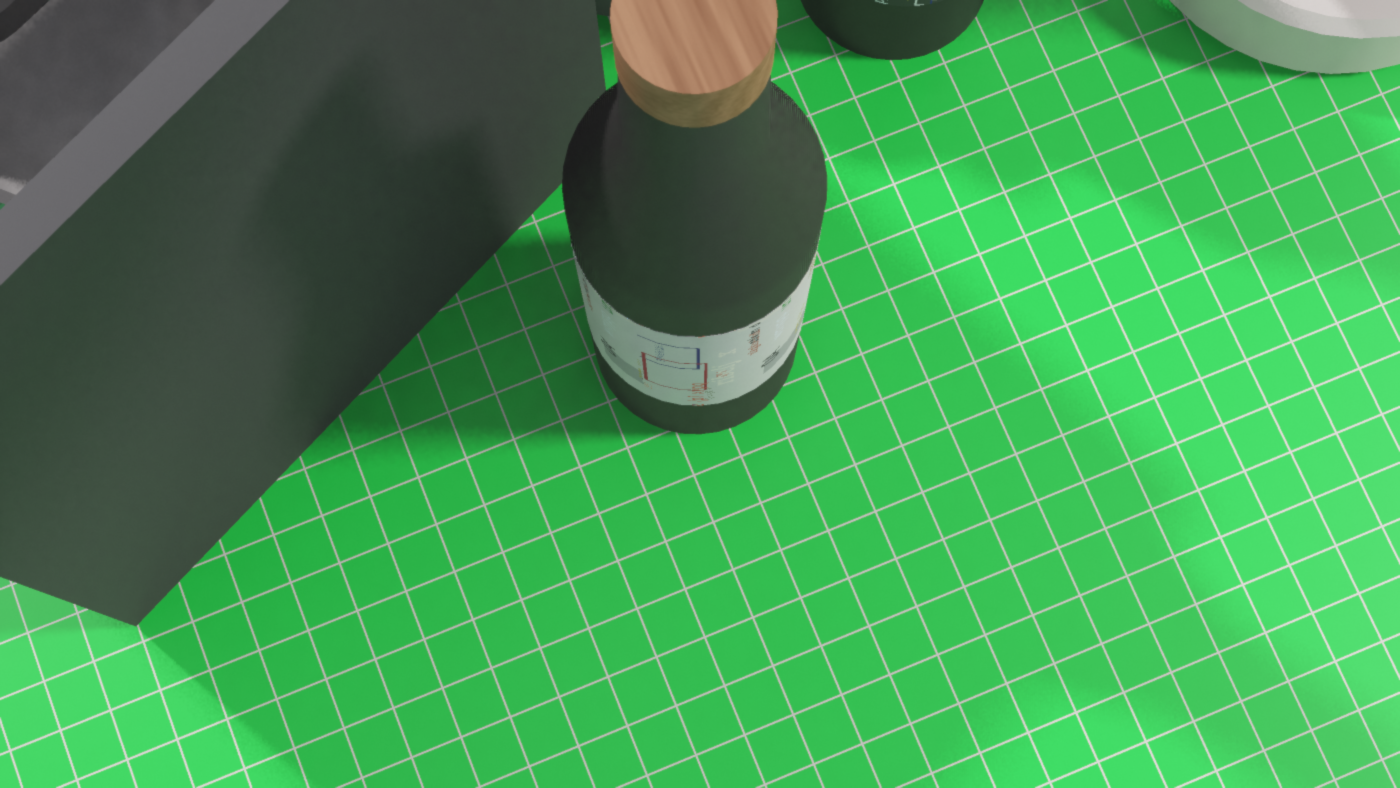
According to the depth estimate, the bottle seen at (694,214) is 40.6 cm from the camera.
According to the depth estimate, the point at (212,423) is 49.1 cm from the camera.
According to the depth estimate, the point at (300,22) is 37.4 cm from the camera.
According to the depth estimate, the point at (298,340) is 49.8 cm from the camera.
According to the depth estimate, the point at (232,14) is 36.3 cm from the camera.
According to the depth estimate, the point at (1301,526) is 56.4 cm from the camera.
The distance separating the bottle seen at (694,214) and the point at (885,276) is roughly 18.4 cm.
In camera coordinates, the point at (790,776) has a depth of 54.9 cm.
